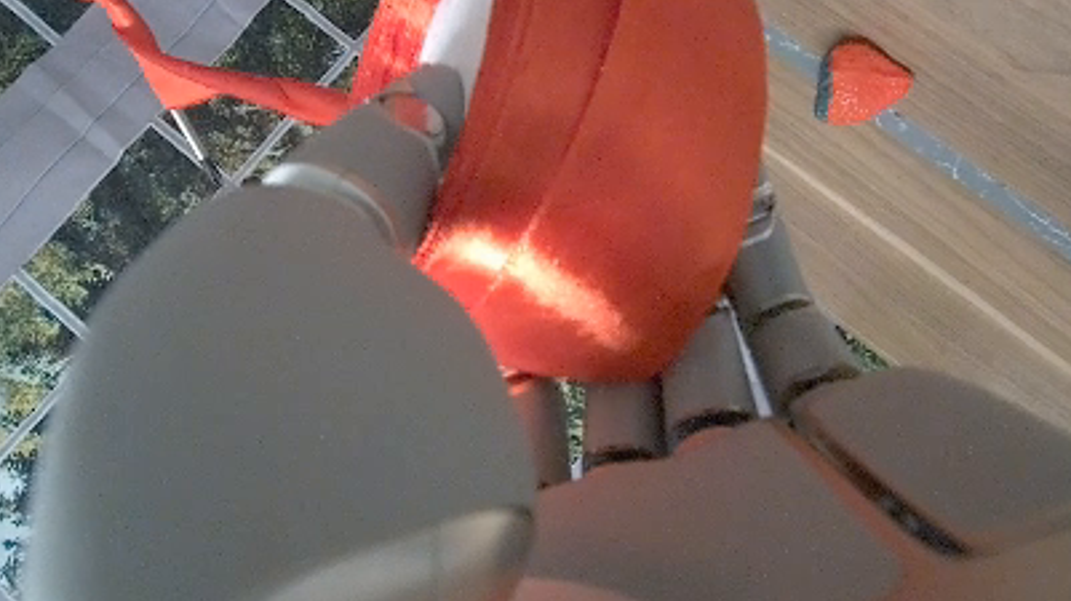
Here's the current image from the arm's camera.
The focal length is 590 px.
From the camera's view, relative to the spool, the small red toy strawberry at pixel x=861, y=81 is on the right.
Relative to the small red toy strawberry at pixel x=861, y=81, the spool in camera depth is closer.
